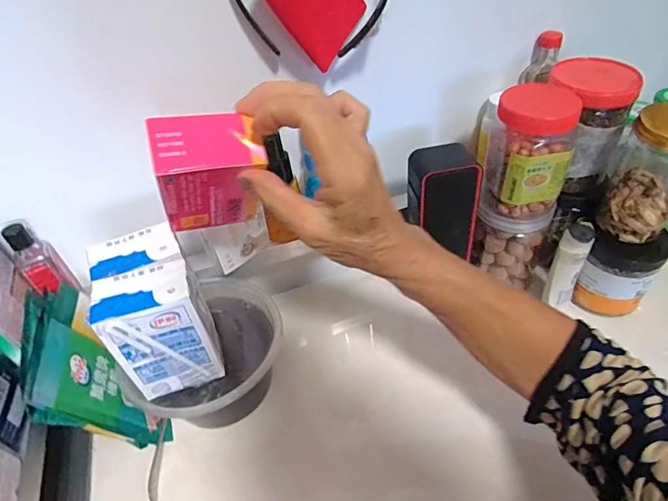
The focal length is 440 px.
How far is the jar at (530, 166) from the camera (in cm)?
43.4
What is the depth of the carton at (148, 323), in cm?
34.1
